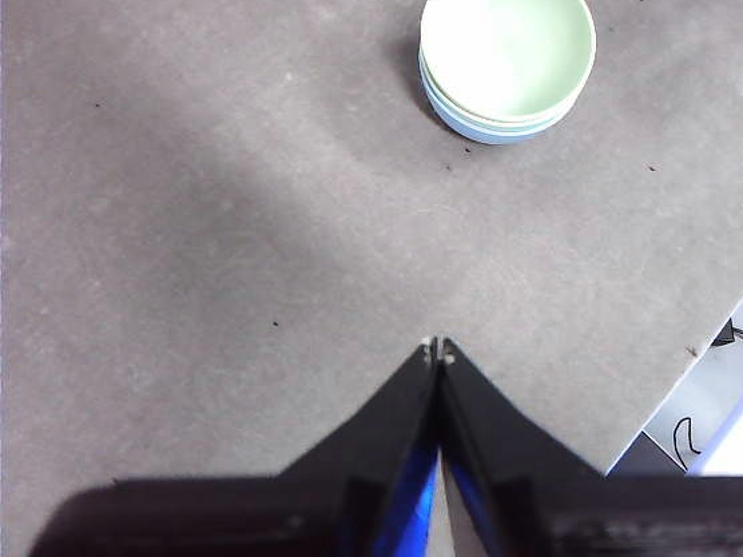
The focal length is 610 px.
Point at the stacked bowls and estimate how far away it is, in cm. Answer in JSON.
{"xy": [508, 47], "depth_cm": 53.4}
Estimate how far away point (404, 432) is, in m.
0.09
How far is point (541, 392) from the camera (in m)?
0.47
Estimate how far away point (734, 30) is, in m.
0.60
